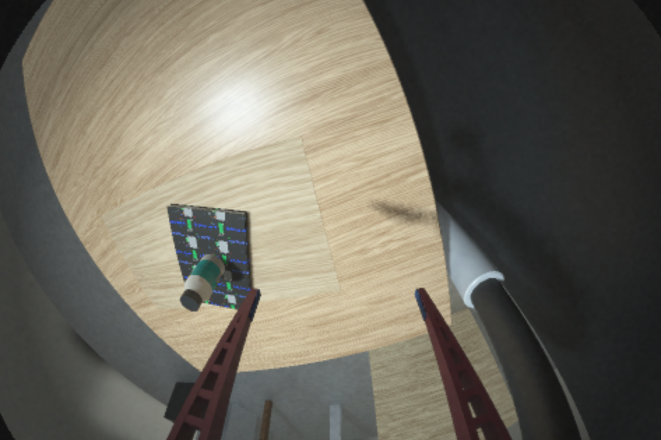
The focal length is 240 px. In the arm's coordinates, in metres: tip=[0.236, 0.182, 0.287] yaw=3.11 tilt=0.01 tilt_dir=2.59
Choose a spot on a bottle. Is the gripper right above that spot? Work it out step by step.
Bottle: at (201, 282)
Spot straight below the gripper: (335, 186)
Error right in the picture ≈ -0.181 m
Error up in the picture ≈ -0.100 m
Picture right, in the arm's axes = (cos(yaw), sin(yaw)) = (cos(3.11), sin(3.11)) = (-1.000, 0.032)
Picture up, in the arm's axes = (-sin(yaw), cos(yaw)) = (-0.032, -1.000)
Move = error right · picture right + error up · picture up = -0.181 · (-1.000, 0.032) + (-0.100) · (-0.032, -1.000) = (0.184, 0.094) m
Goal = tip + move = (0.236, 0.182) + (0.184, 0.094) = (0.420, 0.276) m
Length of the move = √(0.184² + 0.094²) = 0.207 m
Lined up (within 0.02 m)? 0.207 ≥ 0.02, so no
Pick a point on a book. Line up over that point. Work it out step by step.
Book: at (217, 240)
Spot straight below the gripper: (335, 186)
Error right in the picture ≈ -0.175 m
Error up in the picture ≈ -0.072 m
Picture right, in the arm's axes = (cos(yaw), sin(yaw)) = (cos(3.11), sin(3.11)) = (-1.000, 0.032)
Picture up, in the arm's axes = (-sin(yaw), cos(yaw)) = (-0.032, -1.000)
Move = error right · picture right + error up · picture up = -0.175 · (-1.000, 0.032) + (-0.072) · (-0.032, -1.000) = (0.177, 0.066) m
Goal = tip + move = (0.236, 0.182) + (0.177, 0.066) = (0.413, 0.248) m
Length of the move = √(0.177² + 0.066²) = 0.189 m
Already lined up (within 0.02 m)? 0.189 ≥ 0.02, so no
